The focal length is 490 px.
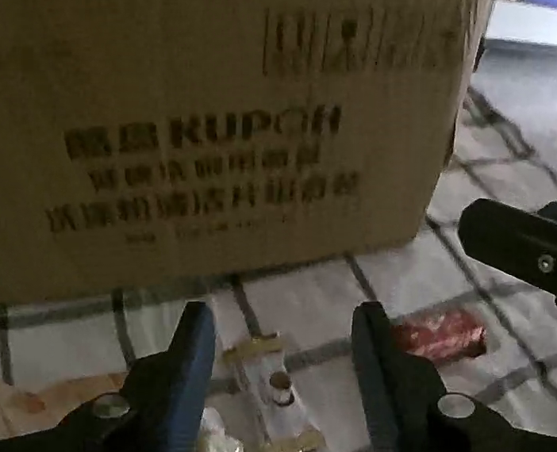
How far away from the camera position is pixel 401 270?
25.0 cm

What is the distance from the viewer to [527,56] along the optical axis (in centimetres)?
221.3

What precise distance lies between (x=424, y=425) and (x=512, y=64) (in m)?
2.570

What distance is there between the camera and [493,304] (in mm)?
235

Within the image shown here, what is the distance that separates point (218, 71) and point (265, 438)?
135 millimetres

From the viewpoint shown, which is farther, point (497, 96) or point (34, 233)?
point (497, 96)

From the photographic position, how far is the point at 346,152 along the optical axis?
7.71 inches

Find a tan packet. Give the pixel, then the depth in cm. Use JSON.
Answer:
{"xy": [33, 401], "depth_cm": 14.8}

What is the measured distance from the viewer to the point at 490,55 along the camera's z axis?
211.7 cm

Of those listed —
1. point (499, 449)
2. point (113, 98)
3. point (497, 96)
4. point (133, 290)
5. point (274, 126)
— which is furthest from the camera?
point (497, 96)

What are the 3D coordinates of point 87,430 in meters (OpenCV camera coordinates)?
(-0.034, 0.037, 0.077)

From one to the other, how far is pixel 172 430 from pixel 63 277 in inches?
5.68

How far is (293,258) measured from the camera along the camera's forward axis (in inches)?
9.35

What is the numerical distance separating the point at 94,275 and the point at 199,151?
81 millimetres

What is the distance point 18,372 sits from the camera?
0.622ft

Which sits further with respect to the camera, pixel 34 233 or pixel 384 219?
pixel 384 219

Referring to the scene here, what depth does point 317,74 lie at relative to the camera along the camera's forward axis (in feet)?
0.542

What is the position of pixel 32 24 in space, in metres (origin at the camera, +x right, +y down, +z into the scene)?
(-0.074, -0.059, 0.124)
